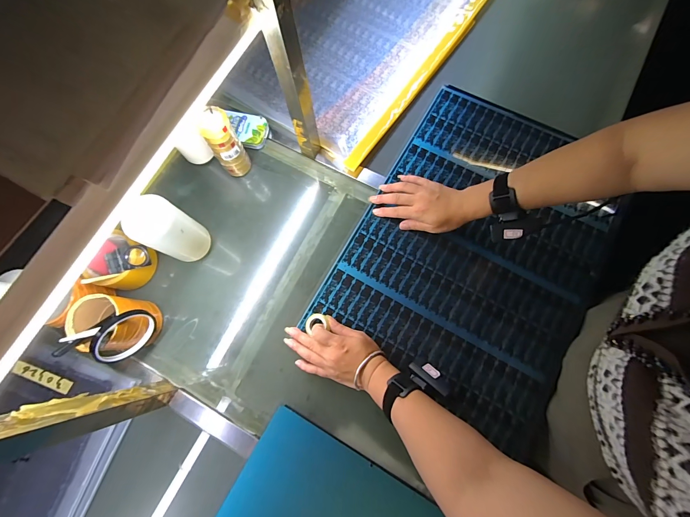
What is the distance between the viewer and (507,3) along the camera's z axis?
2.330ft

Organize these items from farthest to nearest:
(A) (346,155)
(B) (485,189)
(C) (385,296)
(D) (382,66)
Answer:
(D) (382,66), (A) (346,155), (C) (385,296), (B) (485,189)

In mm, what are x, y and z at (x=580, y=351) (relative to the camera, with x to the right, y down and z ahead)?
(340, 134, 448)

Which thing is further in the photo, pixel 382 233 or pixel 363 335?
pixel 382 233

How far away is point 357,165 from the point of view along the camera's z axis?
0.603 metres

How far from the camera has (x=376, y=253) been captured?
1.845ft

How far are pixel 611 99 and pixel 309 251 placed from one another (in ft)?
2.727

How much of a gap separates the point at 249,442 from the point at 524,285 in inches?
20.49

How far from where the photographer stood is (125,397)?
410 mm

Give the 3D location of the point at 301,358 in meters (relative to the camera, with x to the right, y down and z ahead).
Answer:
(-0.072, 0.166, 0.513)

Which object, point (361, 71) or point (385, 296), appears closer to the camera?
point (385, 296)

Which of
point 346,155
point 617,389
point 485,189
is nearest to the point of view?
point 617,389

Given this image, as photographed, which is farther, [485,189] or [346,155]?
[346,155]

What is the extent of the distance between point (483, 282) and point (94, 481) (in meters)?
0.715

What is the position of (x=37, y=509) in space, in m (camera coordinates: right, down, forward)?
(-0.482, 0.395, 0.487)

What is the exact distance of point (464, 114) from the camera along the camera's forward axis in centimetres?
63.6

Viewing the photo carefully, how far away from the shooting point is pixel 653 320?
238 mm

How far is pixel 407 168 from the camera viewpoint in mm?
603

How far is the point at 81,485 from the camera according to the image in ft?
1.632

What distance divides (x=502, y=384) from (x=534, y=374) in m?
0.053

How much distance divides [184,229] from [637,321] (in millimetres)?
543

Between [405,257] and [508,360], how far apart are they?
0.775 feet

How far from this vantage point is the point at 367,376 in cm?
47.4
